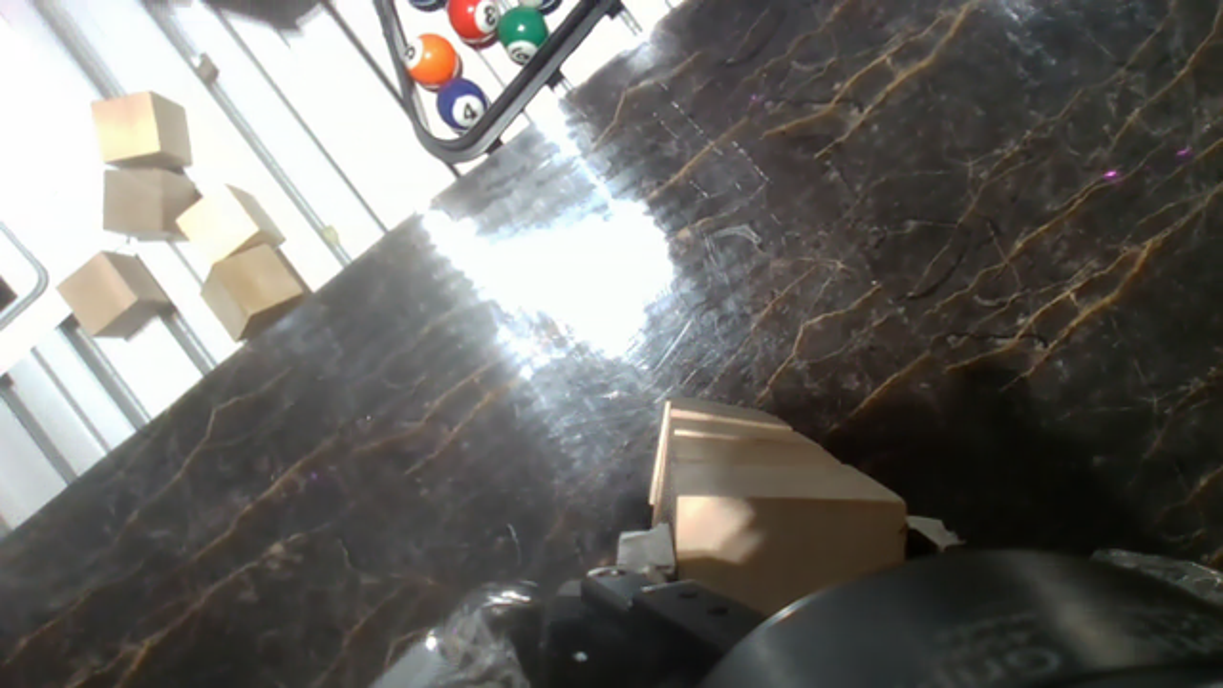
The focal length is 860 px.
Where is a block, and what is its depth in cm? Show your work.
Position in the image: (142, 117)
Edge pixels: (135, 94), (147, 165)
Apparent span = √((147 − 135)² + (165 − 94)²) = 72 px
True span ≈ 3.3 cm
Depth = focal length × true span ÷ apparent span = 860 × 3.3 ÷ 72 = 39.4 cm
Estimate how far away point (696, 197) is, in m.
0.432
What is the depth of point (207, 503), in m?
0.438
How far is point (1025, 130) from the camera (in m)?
0.428
